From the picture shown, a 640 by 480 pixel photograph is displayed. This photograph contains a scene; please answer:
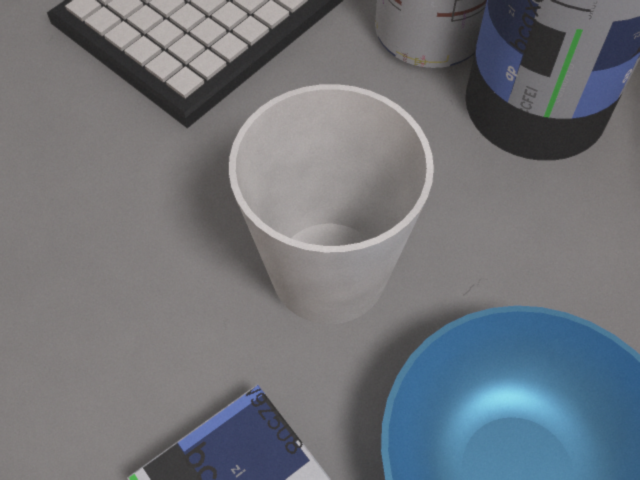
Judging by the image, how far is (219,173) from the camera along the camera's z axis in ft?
1.56

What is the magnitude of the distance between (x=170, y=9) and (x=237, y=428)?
282mm

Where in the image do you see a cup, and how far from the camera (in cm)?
[330,195], 43.5 cm

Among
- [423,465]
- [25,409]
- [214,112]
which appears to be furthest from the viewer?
[214,112]

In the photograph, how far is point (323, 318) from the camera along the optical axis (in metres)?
0.42

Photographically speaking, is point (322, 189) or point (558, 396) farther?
point (322, 189)

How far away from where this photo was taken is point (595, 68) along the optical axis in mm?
412

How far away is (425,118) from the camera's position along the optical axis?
19.56 inches

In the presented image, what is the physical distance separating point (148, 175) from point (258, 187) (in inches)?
4.33

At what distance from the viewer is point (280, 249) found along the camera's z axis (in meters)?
0.35

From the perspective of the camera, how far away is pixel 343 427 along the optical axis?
0.40 m

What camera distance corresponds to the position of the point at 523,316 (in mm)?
385

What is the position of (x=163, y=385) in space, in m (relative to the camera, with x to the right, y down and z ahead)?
(-0.080, 0.074, 0.412)

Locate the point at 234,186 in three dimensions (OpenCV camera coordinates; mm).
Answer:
(-37, -23, 349)

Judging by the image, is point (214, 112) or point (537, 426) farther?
point (214, 112)

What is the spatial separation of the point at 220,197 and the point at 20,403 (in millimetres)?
154

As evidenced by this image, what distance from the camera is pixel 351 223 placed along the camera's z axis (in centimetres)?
45.0

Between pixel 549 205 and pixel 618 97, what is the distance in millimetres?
70
